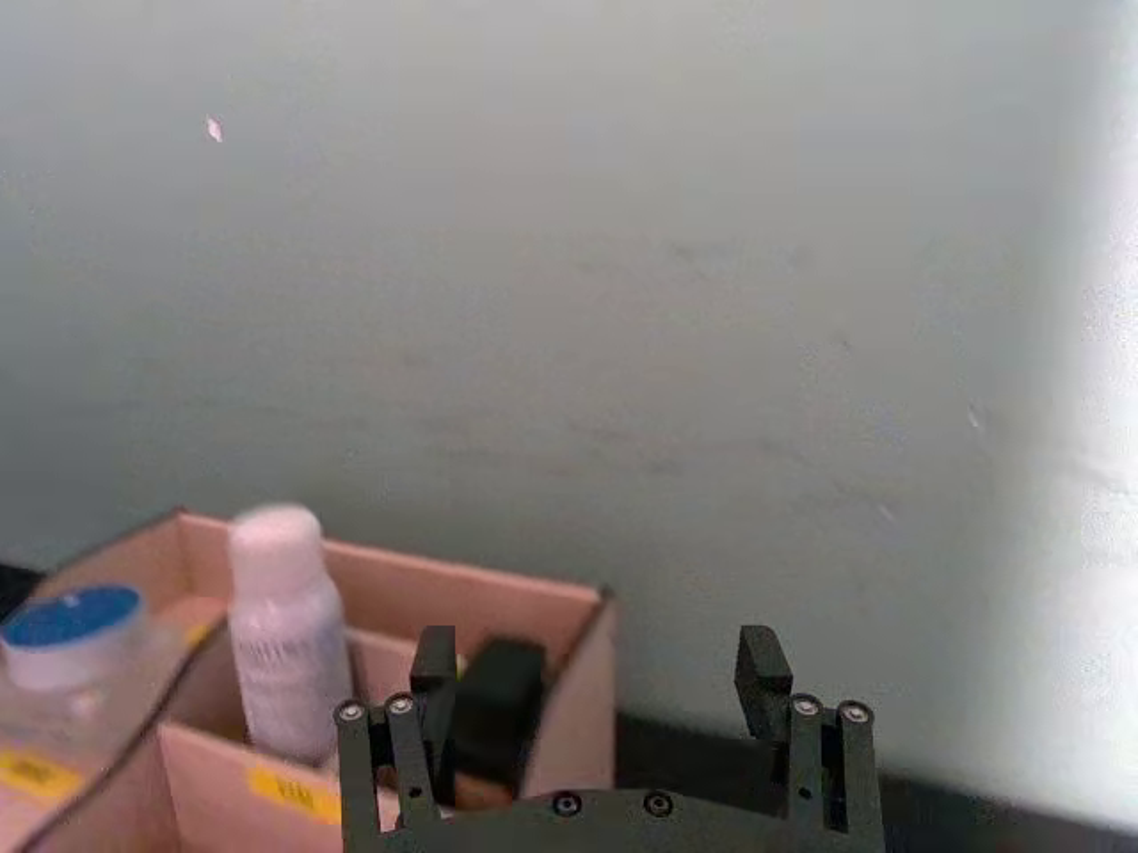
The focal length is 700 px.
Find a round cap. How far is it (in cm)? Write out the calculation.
Location: (274, 541)
Edges: (229, 553), (320, 545)
Size in pixels = sqrt((320 - 229)^2 + (553 - 545)^2) = 91 px
Actual size ≈ 3.4 cm
Distance from the camera = focal length * actual size / size in pixels = 700 * 3.4 / 91 = 26.2 cm
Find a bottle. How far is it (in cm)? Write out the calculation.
Location: (287, 612)
Edges: (231, 641), (344, 628)
Size in pixels = sqrt((344 - 231)^2 + (641 - 628)^2) = 114 px
Actual size ≈ 4.4 cm
Distance from the camera = focal length * actual size / size in pixels = 700 * 4.4 / 114 = 27.0 cm
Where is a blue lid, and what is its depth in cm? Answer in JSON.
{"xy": [89, 612], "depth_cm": 31.5}
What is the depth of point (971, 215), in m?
0.316
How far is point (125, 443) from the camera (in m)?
0.553
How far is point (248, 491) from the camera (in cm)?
52.1
